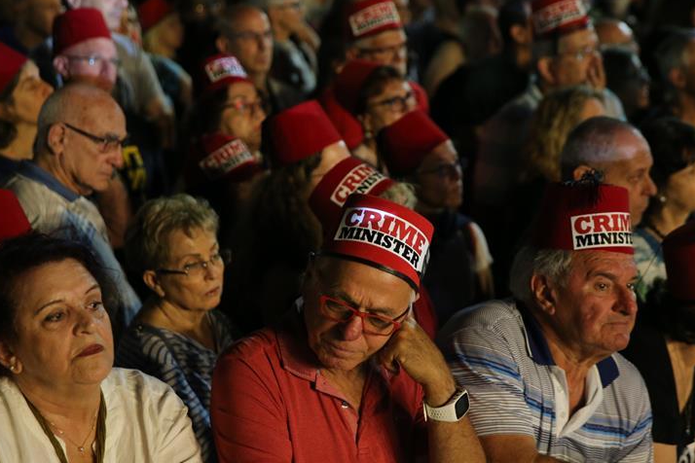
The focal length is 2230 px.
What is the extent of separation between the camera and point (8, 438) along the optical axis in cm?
519

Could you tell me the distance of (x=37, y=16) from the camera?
44.4 feet

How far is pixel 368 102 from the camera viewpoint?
10.7m

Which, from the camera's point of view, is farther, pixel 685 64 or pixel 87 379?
pixel 685 64

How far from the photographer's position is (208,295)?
7.34m

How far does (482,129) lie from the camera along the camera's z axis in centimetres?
1276

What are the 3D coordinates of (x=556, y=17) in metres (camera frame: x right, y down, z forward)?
(1.29, -1.32, 13.75)

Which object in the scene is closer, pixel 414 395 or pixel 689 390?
pixel 414 395

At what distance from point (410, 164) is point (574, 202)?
3286mm

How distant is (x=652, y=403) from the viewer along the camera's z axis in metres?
7.38

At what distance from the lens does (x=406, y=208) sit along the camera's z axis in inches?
237

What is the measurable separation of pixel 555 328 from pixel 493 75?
822 cm

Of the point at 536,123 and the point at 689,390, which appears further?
the point at 536,123

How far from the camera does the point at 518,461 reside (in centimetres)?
625

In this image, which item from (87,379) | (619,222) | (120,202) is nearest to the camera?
(87,379)

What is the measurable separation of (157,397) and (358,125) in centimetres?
518

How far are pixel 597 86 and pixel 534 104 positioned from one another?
3.01ft

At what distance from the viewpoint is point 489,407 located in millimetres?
6312

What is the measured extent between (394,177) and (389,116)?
0.61 metres

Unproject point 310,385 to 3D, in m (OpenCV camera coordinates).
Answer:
(-0.10, 0.41, 5.88)

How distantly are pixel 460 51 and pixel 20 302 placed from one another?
41.5 ft

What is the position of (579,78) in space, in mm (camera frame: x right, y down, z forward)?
(1390, -918, 13331)

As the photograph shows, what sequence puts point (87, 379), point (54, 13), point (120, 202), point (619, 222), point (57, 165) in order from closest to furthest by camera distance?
point (87, 379) < point (619, 222) < point (57, 165) < point (120, 202) < point (54, 13)
